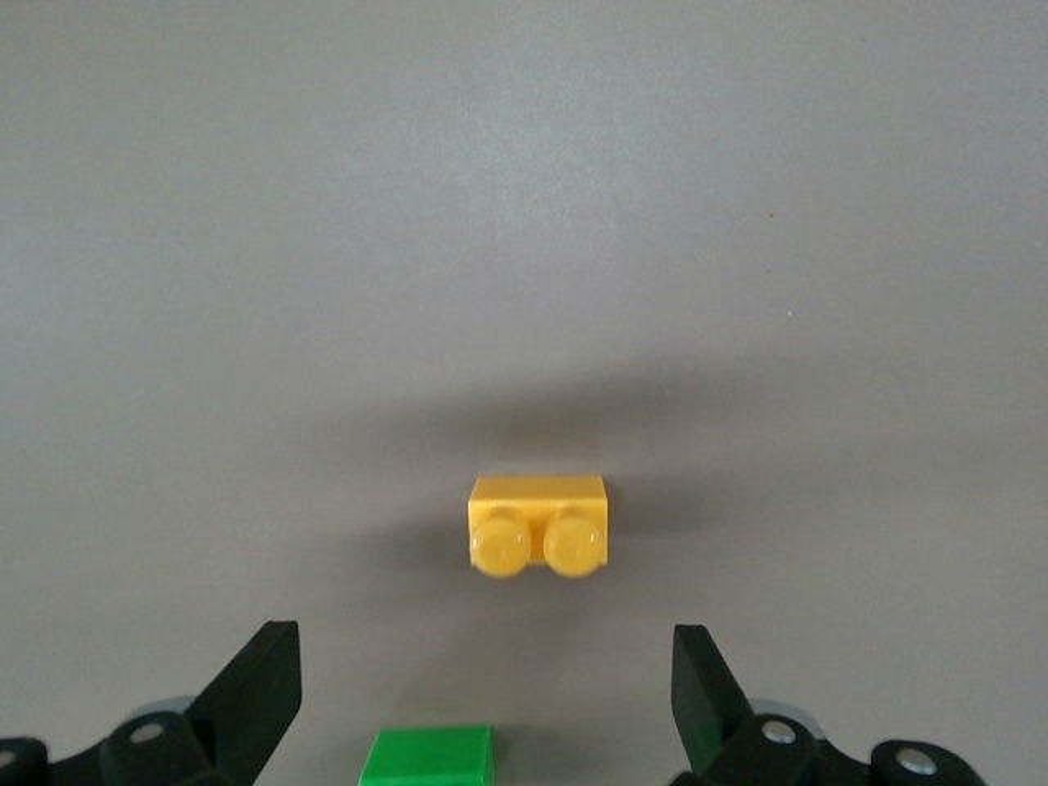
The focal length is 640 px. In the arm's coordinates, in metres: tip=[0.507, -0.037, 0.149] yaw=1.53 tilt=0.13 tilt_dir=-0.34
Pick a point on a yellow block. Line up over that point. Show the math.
Yellow block: at (529, 519)
Spot straight below the gripper: (520, 458)
Error right in the picture ≈ 0.007 m
Error up in the picture ≈ -0.016 m
Picture right, in the arm's axes = (cos(yaw), sin(yaw)) = (cos(1.53), sin(1.53)) = (0.041, 0.999)
Picture up, in the arm's axes = (-sin(yaw), cos(yaw)) = (-0.999, 0.041)
Move = error right * picture right + error up * picture up = 0.007 * (0.041, 0.999) + (-0.016) * (-0.999, 0.041) = (0.016, 0.006) m
Target = tip + move = (0.507, -0.037) + (0.016, 0.006) = (0.523, -0.031) m
Distance to move = sqrt(0.016^2 + 0.006^2) = 0.017 m
Lined up before moving (within 0.02 m)? 0.017 < 0.02, so yes
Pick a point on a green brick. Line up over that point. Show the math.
Green brick: at (410, 757)
Spot straight below the gripper: (520, 458)
Error right in the picture ≈ -0.059 m
Error up in the picture ≈ -0.154 m
Picture right, in the arm's axes = (cos(yaw), sin(yaw)) = (cos(1.53), sin(1.53)) = (0.041, 0.999)
Picture up, in the arm's axes = (-sin(yaw), cos(yaw)) = (-0.999, 0.041)
Move = error right * picture right + error up * picture up = -0.059 * (0.041, 0.999) + (-0.154) * (-0.999, 0.041) = (0.151, -0.065) m
Target = tip + move = (0.507, -0.037) + (0.151, -0.065) = (0.658, -0.102) m
Distance to move = sqrt(0.151^2 + (-0.065)^2) = 0.164 m
Lined up before moving (within 0.02 m)? 0.164 >= 0.02, so no
